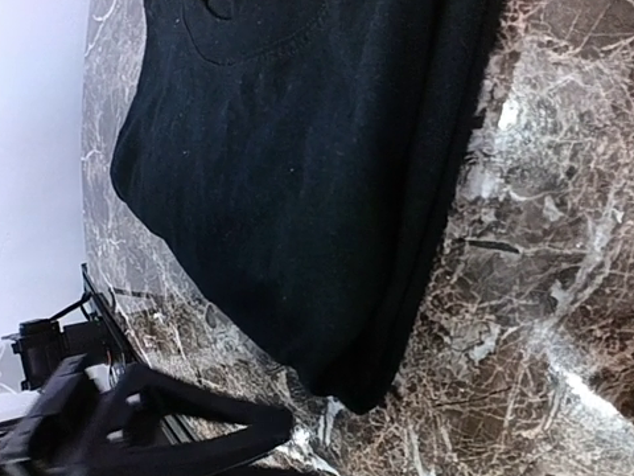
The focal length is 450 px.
In camera coordinates, the point at (130, 39) has a depth of 39.4cm.
Seen from the camera, the point at (268, 431) lies at a depth of 15.3cm.
The image puts the point at (313, 360) at a depth of 16.6cm.
In this image, the depth of the point at (289, 324) is roughly 17.4cm.
The distance separating the point at (178, 136) and the point at (289, 324) is roughly 12.9cm.
In this image, the depth of the point at (320, 205) is roughly 15.0cm.
distance from the point at (320, 205) to the point at (313, 360) is roughly 5.9cm
Relative to the camera, the point at (178, 136) sits at a depth of 23.9cm.
